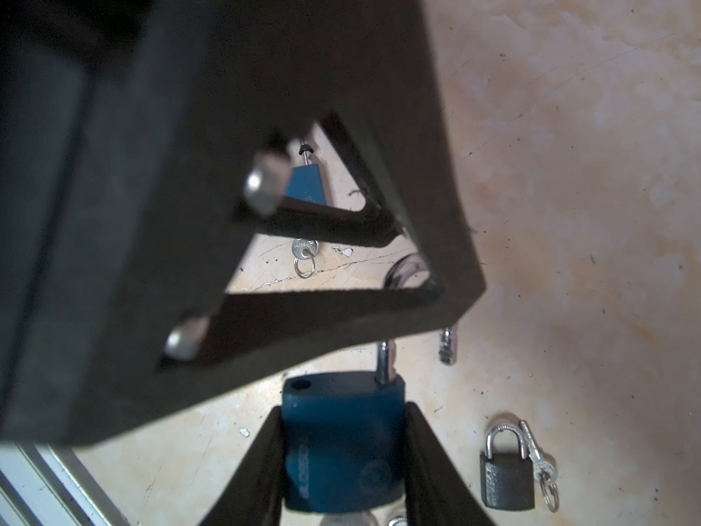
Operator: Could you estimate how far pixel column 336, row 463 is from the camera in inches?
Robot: That's 3.1 inches.
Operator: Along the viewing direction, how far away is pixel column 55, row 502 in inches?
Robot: 8.3 inches.
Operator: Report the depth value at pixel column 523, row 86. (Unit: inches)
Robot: Roughly 8.4 inches.
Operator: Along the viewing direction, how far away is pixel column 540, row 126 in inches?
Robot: Estimated at 8.4 inches.
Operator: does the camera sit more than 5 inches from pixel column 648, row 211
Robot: yes
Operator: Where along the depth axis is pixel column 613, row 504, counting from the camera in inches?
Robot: 8.2 inches from the camera.
